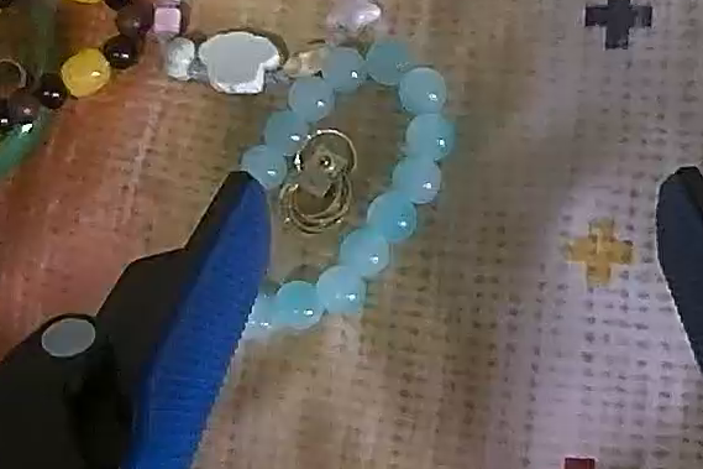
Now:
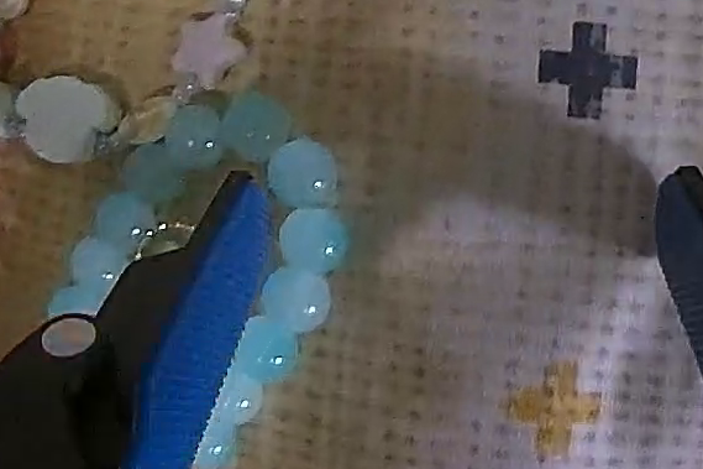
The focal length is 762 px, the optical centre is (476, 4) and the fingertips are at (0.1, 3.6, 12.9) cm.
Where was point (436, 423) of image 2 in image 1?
[513, 266]
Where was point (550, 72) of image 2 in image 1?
[593, 19]
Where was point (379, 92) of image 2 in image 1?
[475, 37]
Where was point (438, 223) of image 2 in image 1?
[516, 125]
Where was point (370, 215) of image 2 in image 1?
[467, 121]
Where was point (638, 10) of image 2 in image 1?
out of view
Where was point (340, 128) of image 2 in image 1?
[447, 62]
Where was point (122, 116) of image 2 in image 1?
[285, 59]
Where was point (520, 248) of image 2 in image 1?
[573, 138]
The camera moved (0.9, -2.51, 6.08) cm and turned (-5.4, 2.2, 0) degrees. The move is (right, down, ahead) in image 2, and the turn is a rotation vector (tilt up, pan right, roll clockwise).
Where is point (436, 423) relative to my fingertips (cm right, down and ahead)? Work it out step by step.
Match in image 1: (513, 266)
Lens distortion: too large to triangulate
Depth by eye ≈ 11.1 cm
Right of the camera ≈ -0.7 cm
Down from the camera ≈ 6.9 cm
From the fingertips = (right, down, depth) − fingertips = (-0.7, 6.9, 11.1) − (0.1, 3.6, 12.9) = (-0.8, 3.3, -1.8) cm
Between the fingers? no
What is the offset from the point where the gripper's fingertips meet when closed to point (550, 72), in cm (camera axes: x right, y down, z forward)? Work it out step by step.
Match in image 1: (593, 19)
Lens distortion: small
With the camera's turn undone = (593, 19) rotated by (5.4, -2.2, 0) degrees = (563, -53)
Disparity in y = -53 − 72 = -125 px
Pixels from centre = -53 − 4 = -57 px
Depth = (focal length × move down − pixels from centre × move ahead) / disparity = (762 × (-2.51) − (-57) × 6.08) / (-125) = (-1912.62 − (-346.56)) / (-125) = -1566.06 / (-125) = 12.5 cm
Right of the camera = (x − centre x) × depth / focal length = (550 − 476) × 12.5 / 762 = 1.2 cm
Down from the camera = (y − centre y) × depth / focal length = (72 − 4) × 12.5 / 762 = 1.1 cm
From the fingertips = (right, down, depth) − fingertips = (1.2, 1.1, 12.5) − (0.1, 3.6, 12.9) = (1.1, -2.5, -0.4) cm
Between the fingers? no
